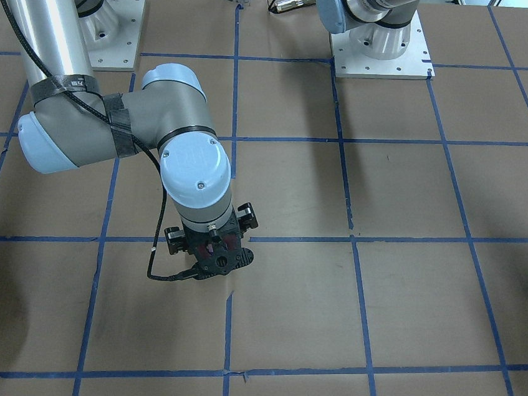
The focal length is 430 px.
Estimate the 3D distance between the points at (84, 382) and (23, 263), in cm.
25.2
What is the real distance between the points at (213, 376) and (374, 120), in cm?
64.7
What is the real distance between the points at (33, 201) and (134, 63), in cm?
40.6
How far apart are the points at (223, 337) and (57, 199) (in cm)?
43.4
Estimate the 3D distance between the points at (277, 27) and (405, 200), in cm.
56.7
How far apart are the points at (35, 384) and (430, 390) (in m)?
0.66
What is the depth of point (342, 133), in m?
0.99
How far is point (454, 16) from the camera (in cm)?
121.3
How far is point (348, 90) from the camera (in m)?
1.05
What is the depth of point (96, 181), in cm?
90.2
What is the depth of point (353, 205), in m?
0.90
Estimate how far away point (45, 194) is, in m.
0.88
